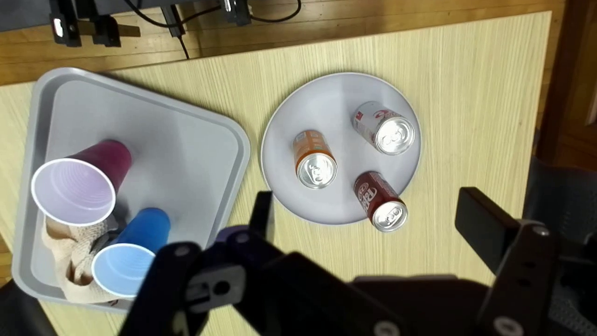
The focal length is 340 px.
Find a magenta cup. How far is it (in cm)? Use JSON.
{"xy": [77, 180], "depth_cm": 47.5}
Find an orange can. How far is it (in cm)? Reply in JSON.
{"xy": [315, 167], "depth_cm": 45.5}
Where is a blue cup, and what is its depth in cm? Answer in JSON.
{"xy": [121, 264], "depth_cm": 50.6}
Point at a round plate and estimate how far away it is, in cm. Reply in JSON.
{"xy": [318, 108], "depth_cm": 53.0}
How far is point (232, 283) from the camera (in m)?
0.106
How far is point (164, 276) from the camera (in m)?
0.094
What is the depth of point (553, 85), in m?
1.343
